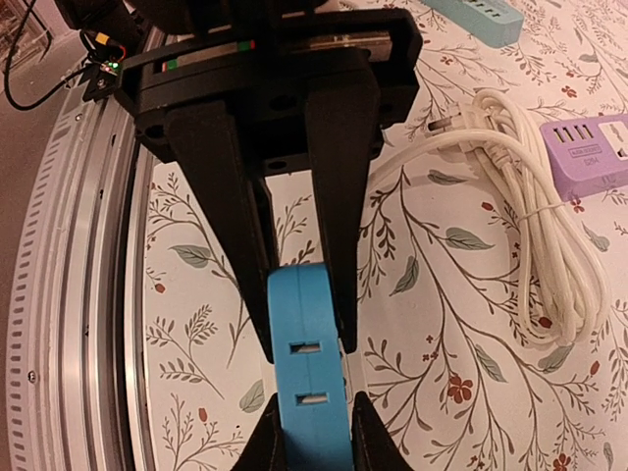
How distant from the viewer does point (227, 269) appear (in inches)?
8.07

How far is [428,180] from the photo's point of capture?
21.2cm

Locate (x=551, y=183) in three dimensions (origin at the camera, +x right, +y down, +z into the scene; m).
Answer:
(0.137, -0.029, 0.159)

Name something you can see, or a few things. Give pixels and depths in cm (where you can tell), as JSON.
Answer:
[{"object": "plug", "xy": [473, 135], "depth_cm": 16.7}, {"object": "coiled white cable", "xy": [534, 235]}]

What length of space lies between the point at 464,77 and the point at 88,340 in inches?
14.43

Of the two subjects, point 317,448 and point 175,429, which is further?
point 175,429

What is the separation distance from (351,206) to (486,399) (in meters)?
0.14

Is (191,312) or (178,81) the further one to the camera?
(191,312)

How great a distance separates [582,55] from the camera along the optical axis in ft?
0.82

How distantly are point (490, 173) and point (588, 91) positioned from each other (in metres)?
0.18

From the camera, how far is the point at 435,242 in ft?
0.64

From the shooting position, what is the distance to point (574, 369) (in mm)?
148

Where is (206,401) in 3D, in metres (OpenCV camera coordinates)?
(-0.064, 0.098, 0.173)

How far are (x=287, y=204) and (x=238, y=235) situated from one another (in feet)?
0.43

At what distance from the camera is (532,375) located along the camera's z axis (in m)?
0.15

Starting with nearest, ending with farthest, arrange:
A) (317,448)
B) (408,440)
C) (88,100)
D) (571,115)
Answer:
(317,448) → (408,440) → (571,115) → (88,100)

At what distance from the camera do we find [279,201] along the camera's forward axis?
0.22 m

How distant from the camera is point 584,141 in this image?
0.570 feet
